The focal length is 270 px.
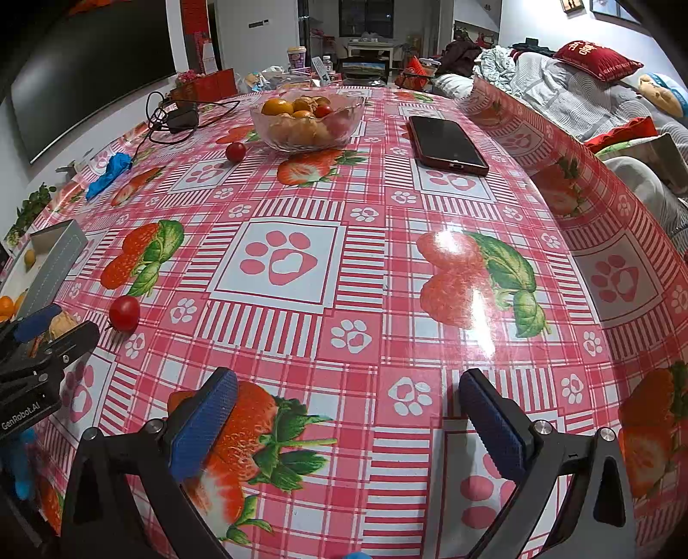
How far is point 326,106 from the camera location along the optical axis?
0.241m

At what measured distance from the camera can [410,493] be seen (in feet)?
0.269

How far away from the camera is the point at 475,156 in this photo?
0.232 m

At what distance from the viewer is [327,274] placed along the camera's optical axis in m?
0.148

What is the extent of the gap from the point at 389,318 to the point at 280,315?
5.5 cm

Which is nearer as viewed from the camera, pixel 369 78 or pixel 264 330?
pixel 264 330

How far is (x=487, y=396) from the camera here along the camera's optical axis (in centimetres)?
8.4

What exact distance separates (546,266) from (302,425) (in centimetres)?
18.5

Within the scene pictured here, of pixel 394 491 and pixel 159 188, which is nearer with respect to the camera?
pixel 394 491

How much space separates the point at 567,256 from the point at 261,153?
31.3 cm

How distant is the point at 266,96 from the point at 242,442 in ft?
2.103

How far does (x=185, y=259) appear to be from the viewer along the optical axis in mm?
158

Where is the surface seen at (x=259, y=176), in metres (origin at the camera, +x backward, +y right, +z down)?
(-0.220, -0.081, -0.109)

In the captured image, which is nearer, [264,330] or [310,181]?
[264,330]

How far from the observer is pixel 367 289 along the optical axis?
0.142 meters

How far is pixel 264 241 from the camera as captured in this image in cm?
16.5

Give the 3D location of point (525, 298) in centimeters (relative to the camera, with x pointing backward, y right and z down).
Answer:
(-13.6, 10.9, 0.3)

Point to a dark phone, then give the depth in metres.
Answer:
[445,144], 0.245 metres
